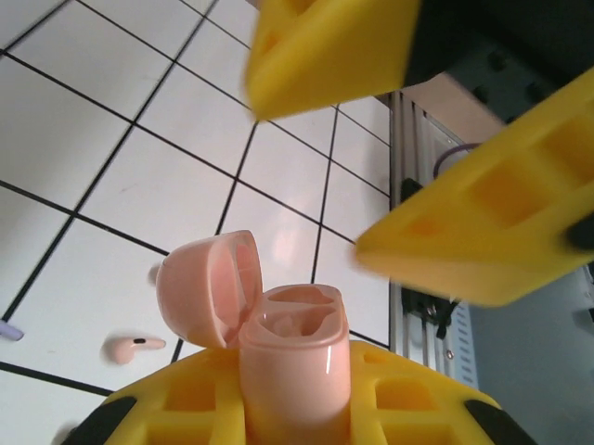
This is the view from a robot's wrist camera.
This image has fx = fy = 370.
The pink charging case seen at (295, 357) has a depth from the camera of 0.058 meters.
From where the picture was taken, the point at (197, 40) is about 0.403 meters away.
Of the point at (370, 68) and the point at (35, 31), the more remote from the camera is the point at (35, 31).
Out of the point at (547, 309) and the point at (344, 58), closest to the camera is the point at (344, 58).
